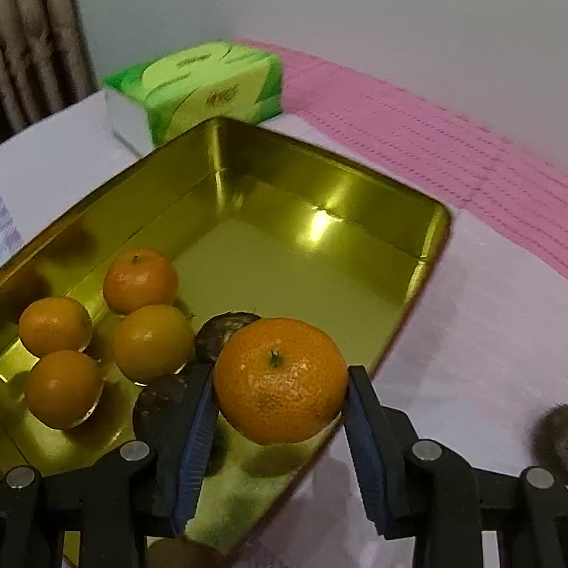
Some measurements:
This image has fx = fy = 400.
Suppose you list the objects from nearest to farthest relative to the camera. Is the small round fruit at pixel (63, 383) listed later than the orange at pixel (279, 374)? Yes.
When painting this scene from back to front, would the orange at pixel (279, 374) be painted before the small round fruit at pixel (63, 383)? No.
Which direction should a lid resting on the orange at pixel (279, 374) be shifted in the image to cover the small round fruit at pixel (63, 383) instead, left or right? Left.
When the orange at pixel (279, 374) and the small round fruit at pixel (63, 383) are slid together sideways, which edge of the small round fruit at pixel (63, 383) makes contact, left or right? Right.
